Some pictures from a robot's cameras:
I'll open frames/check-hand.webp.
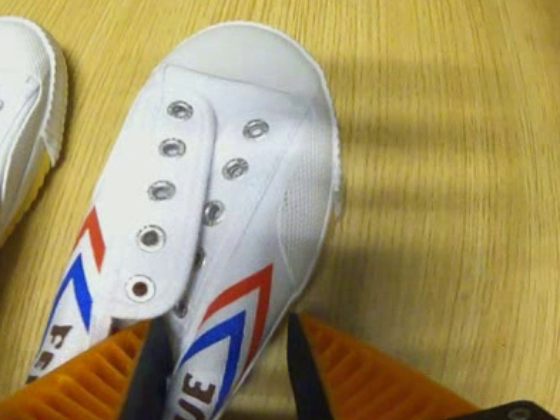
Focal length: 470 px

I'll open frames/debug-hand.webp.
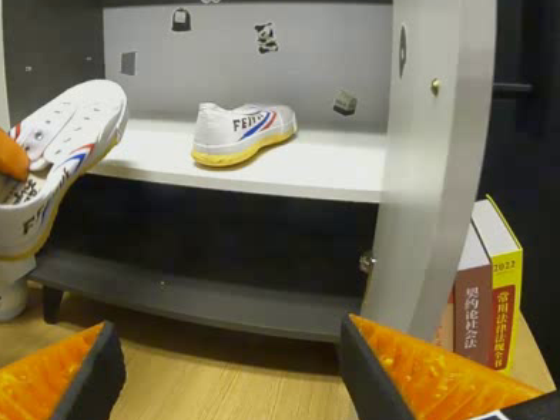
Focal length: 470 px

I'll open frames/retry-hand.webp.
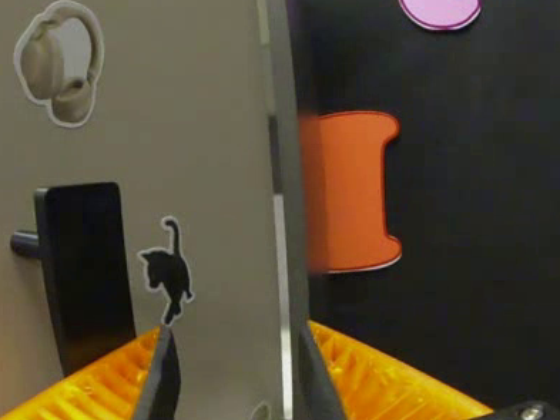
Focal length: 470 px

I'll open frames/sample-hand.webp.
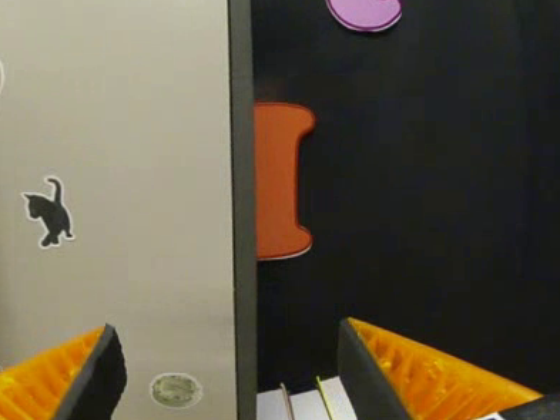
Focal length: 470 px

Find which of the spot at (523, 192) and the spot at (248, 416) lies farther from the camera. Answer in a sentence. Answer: The spot at (523, 192) lies farther out.
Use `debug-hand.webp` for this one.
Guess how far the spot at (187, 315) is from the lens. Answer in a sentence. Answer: The camera is 59.5 centimeters from the spot at (187, 315).
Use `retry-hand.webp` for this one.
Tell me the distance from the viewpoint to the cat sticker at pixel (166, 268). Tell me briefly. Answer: 18.9 centimeters from the camera.
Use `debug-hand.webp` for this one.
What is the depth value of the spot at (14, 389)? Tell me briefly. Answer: Somewhere near 10.3 centimeters.
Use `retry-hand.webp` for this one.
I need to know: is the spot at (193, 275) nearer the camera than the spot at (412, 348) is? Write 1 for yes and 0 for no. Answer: 1
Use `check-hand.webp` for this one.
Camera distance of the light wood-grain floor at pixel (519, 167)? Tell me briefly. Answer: About 19.3 centimeters from the camera.
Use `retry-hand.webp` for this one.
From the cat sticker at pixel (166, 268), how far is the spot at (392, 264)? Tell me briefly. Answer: Close to 50.3 centimeters.
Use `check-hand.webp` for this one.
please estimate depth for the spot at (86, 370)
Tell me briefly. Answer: 10.6 centimeters.
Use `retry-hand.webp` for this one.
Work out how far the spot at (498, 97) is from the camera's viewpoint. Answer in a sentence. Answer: Its depth is about 57.8 centimeters.
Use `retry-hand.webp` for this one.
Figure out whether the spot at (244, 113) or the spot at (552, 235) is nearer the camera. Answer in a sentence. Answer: The spot at (244, 113) is nearer the lens.
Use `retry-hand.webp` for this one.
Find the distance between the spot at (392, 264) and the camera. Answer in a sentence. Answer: That's 64.2 centimeters.
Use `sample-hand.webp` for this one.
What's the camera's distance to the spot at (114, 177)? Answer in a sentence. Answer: The spot at (114, 177) sits about 27.4 centimeters away.
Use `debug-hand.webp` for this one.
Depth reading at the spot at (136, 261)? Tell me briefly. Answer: Close to 70.2 centimeters.
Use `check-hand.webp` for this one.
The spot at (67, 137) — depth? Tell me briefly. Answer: Depth: 18.5 centimeters.
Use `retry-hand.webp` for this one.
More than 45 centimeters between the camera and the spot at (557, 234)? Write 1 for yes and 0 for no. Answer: 1
